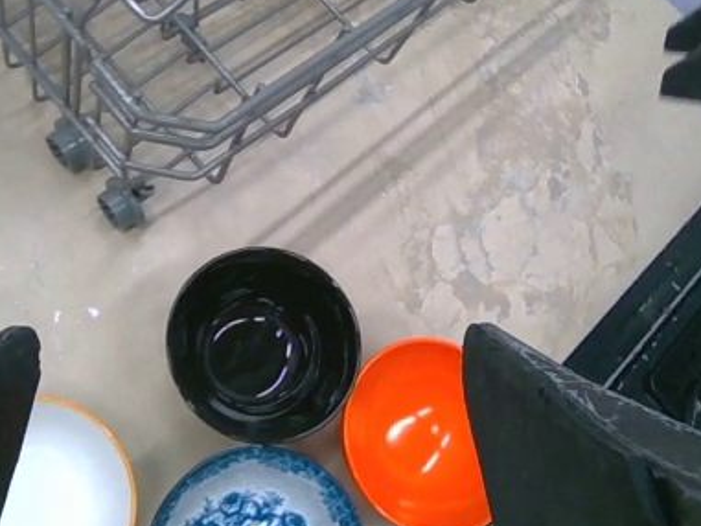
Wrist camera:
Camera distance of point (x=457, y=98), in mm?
588 mm.
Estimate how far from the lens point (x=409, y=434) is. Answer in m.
0.454 m.
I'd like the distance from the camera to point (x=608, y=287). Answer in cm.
57.7 cm.
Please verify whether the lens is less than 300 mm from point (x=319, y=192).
No.
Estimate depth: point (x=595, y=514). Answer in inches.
3.6 in.
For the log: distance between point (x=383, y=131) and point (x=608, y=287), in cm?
21.4 cm.
